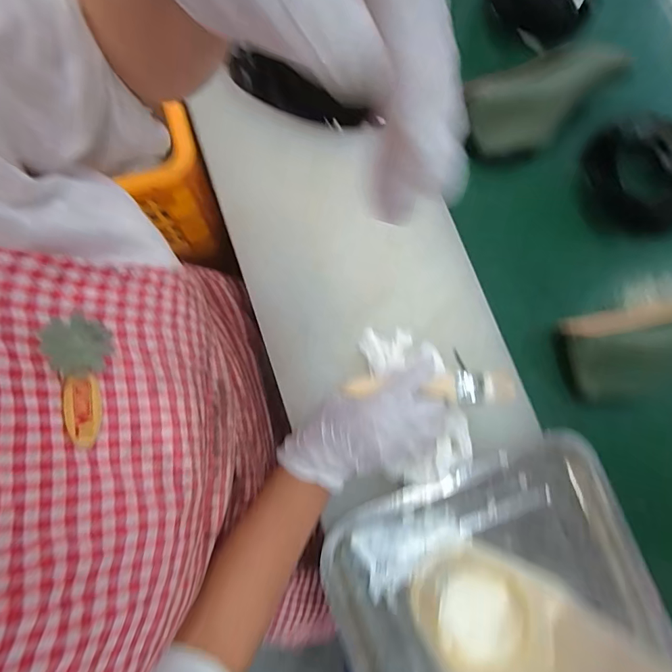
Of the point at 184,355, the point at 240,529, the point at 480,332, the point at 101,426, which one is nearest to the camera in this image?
the point at 101,426

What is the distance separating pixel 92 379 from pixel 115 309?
0.045 meters

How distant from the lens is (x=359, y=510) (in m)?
0.388

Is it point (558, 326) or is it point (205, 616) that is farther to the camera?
point (558, 326)

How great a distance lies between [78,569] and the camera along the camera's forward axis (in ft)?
0.651

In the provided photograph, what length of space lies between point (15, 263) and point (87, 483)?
0.406 ft

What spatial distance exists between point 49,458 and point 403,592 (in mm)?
321

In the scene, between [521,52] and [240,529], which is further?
[521,52]

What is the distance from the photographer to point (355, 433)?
346mm

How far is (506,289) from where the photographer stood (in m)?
0.544

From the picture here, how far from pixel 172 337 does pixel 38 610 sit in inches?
6.19

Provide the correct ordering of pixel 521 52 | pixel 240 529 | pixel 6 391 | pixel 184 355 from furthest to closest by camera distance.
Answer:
pixel 521 52
pixel 240 529
pixel 184 355
pixel 6 391

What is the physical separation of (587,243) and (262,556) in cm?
56.5

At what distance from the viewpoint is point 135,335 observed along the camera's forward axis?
0.859ft

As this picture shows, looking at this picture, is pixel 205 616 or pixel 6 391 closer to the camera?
pixel 6 391

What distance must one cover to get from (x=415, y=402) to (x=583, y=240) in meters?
0.412

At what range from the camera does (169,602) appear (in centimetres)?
23.9

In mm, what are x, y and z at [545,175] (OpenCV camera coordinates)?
(297, -228, 586)

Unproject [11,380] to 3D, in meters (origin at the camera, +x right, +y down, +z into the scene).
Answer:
(-0.167, 0.023, 0.212)

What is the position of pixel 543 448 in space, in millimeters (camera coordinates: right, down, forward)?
(213, 115, 422)

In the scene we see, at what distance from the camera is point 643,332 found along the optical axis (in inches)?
18.17

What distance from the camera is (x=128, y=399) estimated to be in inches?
9.83

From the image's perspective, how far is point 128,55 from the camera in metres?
0.271
